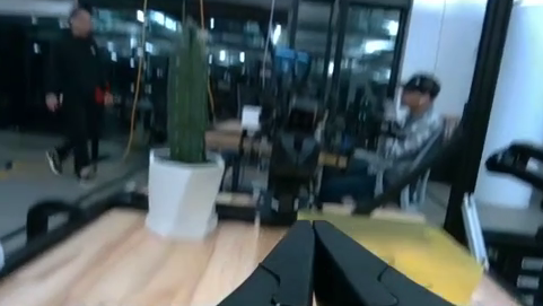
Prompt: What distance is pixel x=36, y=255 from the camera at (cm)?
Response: 54.4 cm, roughly.

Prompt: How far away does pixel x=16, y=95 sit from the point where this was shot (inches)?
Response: Maybe 180.4 in.

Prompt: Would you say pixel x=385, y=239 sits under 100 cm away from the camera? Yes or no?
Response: yes

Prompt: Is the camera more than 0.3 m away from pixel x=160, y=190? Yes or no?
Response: yes

